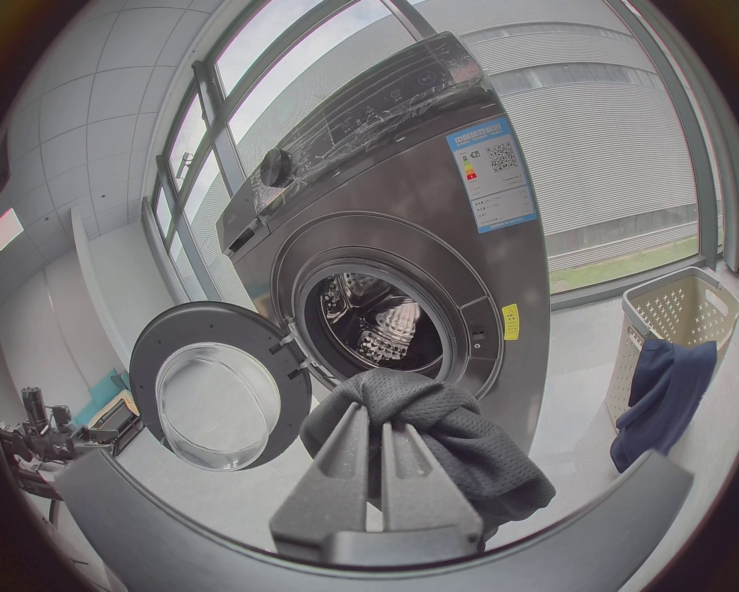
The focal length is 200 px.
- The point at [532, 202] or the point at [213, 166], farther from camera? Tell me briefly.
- I'd go with the point at [213, 166].
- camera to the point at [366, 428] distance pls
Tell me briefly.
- That's 65 mm.
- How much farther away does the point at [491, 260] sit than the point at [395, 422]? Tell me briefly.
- My estimate is 134 mm.
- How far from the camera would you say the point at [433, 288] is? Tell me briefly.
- It's roughly 263 mm from the lens.
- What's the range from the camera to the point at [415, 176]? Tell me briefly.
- Depth: 199 mm.
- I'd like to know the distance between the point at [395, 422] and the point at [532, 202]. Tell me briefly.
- About 233 mm.
